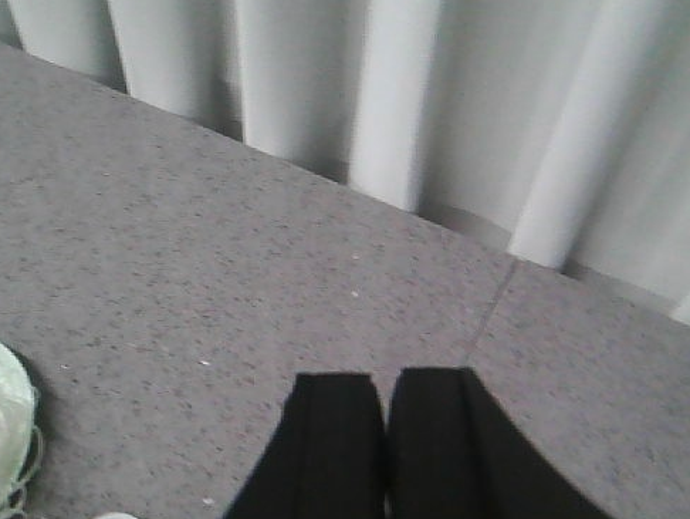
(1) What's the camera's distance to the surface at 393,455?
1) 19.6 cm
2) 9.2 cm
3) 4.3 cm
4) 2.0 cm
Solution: 2)
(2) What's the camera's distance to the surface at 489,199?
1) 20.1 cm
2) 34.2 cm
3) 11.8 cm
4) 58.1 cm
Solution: 4)
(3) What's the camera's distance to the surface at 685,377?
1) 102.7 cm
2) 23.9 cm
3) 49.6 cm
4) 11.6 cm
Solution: 3)
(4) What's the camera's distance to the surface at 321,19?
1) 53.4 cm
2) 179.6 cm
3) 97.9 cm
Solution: 1)
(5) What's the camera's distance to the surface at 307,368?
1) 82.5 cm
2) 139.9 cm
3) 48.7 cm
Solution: 3)
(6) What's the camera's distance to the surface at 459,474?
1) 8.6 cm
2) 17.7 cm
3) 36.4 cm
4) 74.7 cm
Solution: 1)
